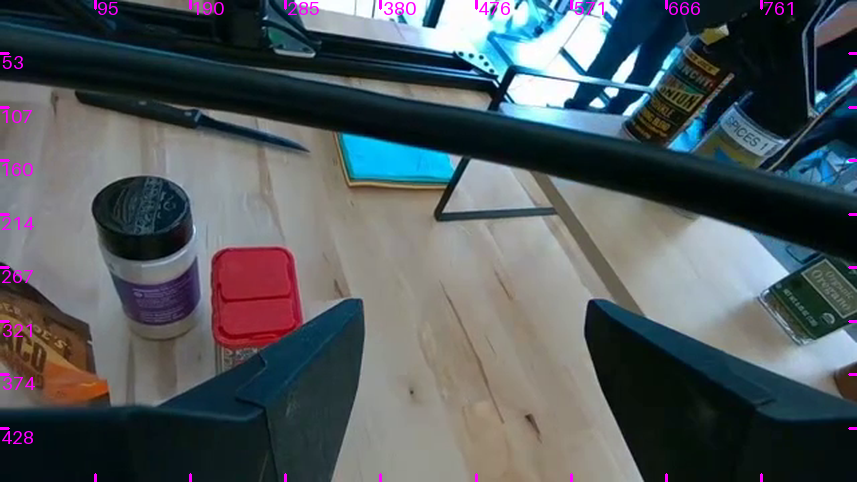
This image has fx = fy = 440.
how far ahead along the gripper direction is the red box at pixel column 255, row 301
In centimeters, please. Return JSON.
{"estimate_cm": 12.2}
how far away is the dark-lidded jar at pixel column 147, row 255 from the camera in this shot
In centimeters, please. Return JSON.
{"estimate_cm": 23.0}
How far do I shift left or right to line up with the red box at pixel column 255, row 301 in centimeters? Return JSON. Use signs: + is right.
{"right_cm": -11.3}
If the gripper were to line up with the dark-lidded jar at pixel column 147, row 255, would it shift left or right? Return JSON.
{"estimate": "left"}
